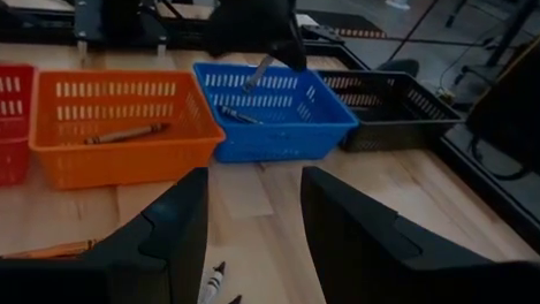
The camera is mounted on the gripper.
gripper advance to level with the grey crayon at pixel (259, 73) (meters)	0.317
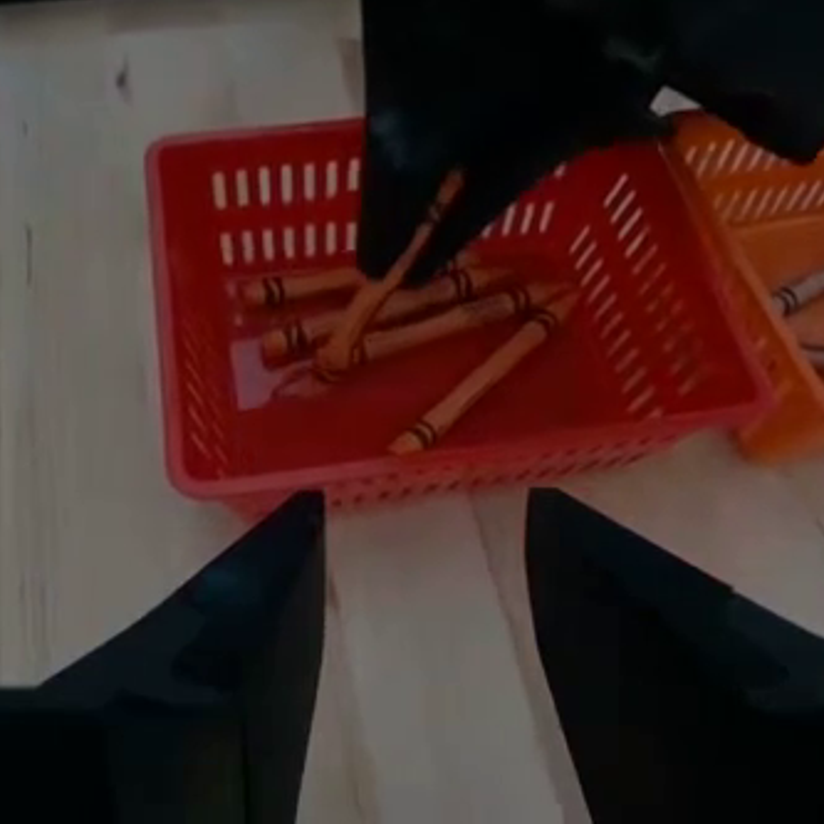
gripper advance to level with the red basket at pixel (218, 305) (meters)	0.159
